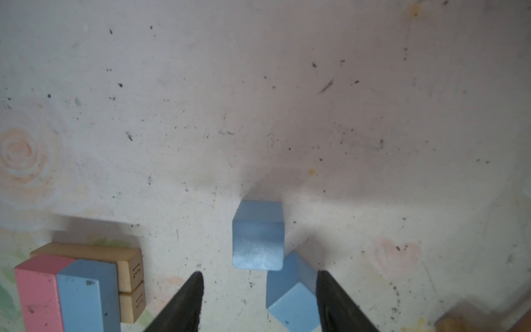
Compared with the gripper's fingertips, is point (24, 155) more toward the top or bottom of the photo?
top
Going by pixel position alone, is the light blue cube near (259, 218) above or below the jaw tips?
above
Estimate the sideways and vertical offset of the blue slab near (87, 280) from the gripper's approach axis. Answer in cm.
left by 11.0 centimetres, down by 2.2 centimetres
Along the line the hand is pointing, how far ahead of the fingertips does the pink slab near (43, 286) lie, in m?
0.018 metres
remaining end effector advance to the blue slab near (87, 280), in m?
0.018 metres
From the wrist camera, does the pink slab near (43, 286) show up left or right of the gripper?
left
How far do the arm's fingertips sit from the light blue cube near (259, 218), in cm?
3.0 centimetres
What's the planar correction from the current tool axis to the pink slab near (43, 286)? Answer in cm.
left by 14.2 centimetres, down by 2.8 centimetres
